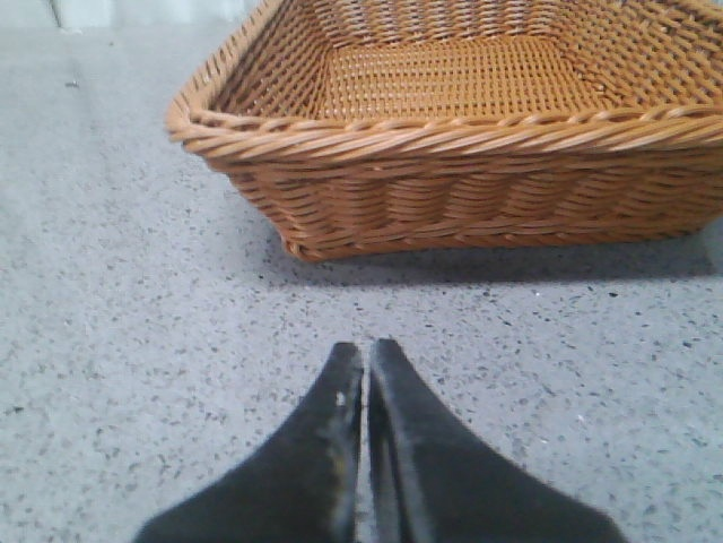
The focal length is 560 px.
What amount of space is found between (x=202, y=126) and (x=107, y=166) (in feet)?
0.572

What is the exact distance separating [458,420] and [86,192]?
0.915ft

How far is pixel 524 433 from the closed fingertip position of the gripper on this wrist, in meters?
0.067

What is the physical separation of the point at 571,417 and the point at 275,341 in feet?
0.326

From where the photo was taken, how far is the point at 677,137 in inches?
6.61

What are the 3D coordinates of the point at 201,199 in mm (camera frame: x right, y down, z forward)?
(-82, -25, 286)

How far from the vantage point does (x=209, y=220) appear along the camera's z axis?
26.9 centimetres

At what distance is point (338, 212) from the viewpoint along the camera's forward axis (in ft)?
0.677

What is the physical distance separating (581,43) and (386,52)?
140mm

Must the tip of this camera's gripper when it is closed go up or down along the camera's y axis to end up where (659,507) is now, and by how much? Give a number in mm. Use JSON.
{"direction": "down", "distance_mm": 31}

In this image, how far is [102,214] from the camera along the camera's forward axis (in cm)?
28.0

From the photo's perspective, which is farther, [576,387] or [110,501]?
[576,387]

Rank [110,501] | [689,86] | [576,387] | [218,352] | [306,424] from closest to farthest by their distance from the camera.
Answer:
1. [306,424]
2. [110,501]
3. [576,387]
4. [218,352]
5. [689,86]

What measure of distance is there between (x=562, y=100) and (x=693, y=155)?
16.2 centimetres

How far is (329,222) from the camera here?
21.3 cm

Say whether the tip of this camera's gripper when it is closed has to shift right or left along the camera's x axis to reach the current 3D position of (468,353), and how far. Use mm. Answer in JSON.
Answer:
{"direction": "right", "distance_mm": 36}

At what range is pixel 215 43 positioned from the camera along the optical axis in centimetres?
54.7

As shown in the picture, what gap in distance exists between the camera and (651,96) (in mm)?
288

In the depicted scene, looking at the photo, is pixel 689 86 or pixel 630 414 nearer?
pixel 630 414

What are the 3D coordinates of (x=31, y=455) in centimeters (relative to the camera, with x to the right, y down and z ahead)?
(-9.8, 6.1, 16.6)

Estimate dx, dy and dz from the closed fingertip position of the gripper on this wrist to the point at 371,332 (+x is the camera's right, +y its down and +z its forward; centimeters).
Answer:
(0.4, -0.3, 8.2)

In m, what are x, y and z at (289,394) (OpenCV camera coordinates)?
(-0.023, 0.046, 0.178)

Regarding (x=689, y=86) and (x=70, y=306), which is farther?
(x=689, y=86)

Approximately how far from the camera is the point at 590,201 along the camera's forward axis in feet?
0.662

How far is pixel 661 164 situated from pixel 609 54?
0.632 ft

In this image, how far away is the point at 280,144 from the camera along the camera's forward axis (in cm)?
17.1

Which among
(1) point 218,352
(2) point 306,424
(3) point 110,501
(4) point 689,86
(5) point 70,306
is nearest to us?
(2) point 306,424
